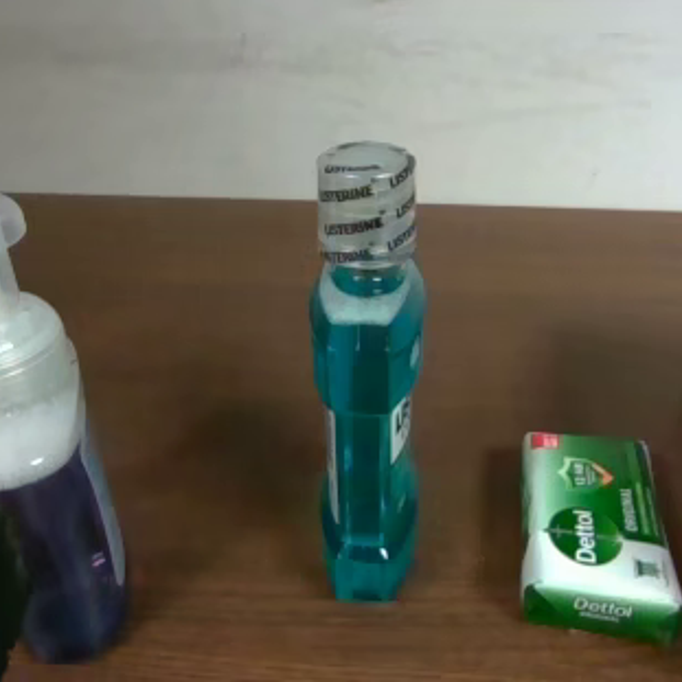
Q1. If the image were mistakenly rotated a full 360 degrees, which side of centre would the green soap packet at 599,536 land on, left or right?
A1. right

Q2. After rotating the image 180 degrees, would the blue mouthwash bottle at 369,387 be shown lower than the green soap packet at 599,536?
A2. yes

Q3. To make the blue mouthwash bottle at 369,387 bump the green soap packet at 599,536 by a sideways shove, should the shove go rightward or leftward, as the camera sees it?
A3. rightward

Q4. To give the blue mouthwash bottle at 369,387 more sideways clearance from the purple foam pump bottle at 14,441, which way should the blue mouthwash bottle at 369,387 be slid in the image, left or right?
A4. right

